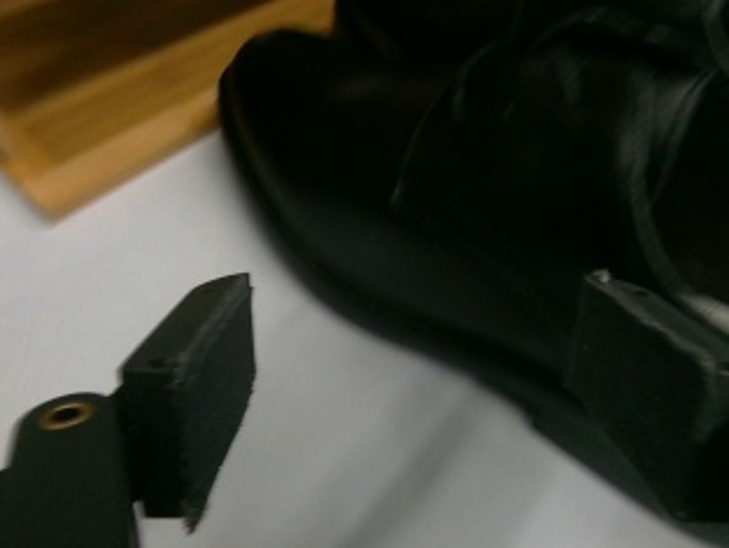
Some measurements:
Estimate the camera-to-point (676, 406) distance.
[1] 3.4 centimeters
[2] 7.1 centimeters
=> 2
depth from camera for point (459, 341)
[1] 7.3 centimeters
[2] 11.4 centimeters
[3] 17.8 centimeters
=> 3
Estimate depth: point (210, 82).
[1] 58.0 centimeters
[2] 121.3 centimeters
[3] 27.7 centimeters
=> 3
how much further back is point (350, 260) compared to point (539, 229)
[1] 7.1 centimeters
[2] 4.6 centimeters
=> 2
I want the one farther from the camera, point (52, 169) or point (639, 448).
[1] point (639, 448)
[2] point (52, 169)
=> 2
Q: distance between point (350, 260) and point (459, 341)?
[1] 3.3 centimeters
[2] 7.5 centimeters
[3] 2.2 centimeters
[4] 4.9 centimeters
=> 4
